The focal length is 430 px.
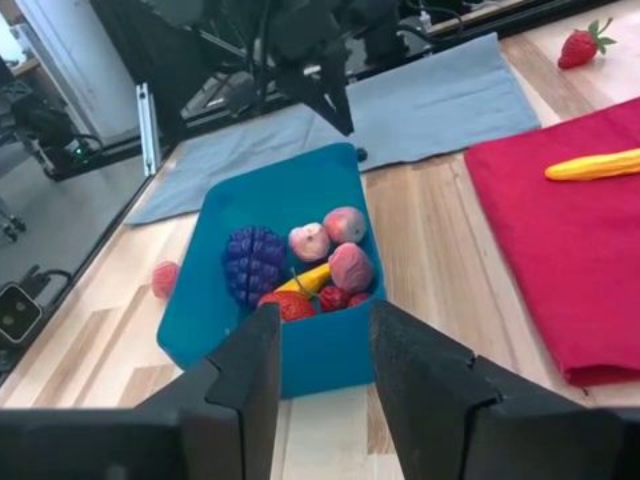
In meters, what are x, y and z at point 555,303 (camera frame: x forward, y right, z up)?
(0.244, 0.126, -0.034)

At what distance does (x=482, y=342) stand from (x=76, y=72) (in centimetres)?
401.4

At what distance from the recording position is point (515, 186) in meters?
0.33

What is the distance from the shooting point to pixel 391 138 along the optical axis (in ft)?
1.53

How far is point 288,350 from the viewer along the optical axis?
22.0cm

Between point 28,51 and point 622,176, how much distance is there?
13.716ft

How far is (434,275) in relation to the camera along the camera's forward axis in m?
0.29

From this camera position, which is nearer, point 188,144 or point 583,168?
point 583,168

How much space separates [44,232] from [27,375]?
3.02m

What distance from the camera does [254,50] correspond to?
400mm

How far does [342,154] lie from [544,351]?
197 millimetres

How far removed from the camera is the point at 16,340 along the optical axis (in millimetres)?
367

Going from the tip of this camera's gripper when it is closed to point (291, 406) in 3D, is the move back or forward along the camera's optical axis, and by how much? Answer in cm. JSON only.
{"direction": "forward", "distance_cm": 14.0}

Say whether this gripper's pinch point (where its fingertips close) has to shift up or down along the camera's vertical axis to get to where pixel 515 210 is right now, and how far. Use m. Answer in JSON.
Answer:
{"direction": "up", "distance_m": 0.040}

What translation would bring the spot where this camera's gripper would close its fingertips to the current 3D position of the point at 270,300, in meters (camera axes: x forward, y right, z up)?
(0.167, -0.034, -0.020)

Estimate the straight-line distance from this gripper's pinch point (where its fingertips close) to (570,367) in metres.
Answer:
0.15

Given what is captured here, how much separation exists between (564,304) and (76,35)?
402.4 cm

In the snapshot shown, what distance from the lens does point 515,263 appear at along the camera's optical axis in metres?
0.28

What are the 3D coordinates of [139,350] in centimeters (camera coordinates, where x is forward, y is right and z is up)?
(32.9, -14.2, -8.6)

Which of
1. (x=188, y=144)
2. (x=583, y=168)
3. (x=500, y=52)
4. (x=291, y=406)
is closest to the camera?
(x=291, y=406)

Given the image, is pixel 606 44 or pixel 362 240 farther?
pixel 606 44

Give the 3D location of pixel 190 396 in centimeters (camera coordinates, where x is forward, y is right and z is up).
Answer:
(5.9, -1.8, -2.2)

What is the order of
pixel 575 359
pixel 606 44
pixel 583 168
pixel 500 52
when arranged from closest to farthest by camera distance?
pixel 575 359, pixel 583 168, pixel 606 44, pixel 500 52

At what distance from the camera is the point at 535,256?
0.27m

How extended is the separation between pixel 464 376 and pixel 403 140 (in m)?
0.41

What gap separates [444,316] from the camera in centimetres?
26.6

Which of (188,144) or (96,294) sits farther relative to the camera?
(188,144)
